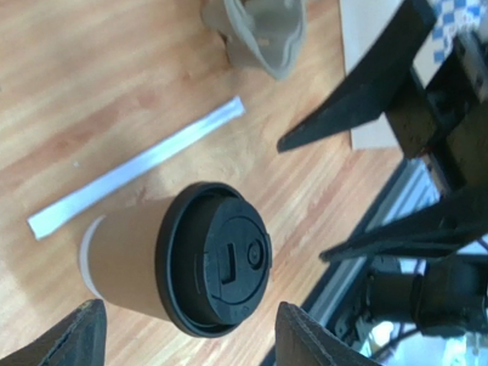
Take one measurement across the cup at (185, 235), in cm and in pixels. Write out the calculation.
Actual size ≈ 8.0 cm
Endpoints: (153, 316), (206, 183)
Size in pixels = √((206 - 153)² + (316 - 183)²) = 143 px
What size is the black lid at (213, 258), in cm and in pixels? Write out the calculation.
Actual size ≈ 8.7 cm
Endpoints: (213, 184), (213, 337)
Size in pixels = 337 - 184 = 153 px
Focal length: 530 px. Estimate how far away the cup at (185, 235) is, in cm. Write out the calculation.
Depth = focal length · actual size / size in pixels = 530 · 8.0 / 143 = 29.7 cm
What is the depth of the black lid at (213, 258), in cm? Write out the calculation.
Depth = focal length · actual size / size in pixels = 530 · 8.7 / 153 = 30.1 cm
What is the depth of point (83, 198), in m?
0.342
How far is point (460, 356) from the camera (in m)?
0.912
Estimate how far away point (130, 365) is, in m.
0.375
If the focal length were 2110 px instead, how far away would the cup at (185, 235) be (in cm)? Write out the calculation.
Depth = focal length · actual size / size in pixels = 2110 · 8.0 / 143 = 118.0 cm
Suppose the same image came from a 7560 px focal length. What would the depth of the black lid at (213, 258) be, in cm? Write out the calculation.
Depth = focal length · actual size / size in pixels = 7560 · 8.7 / 153 = 429.9 cm
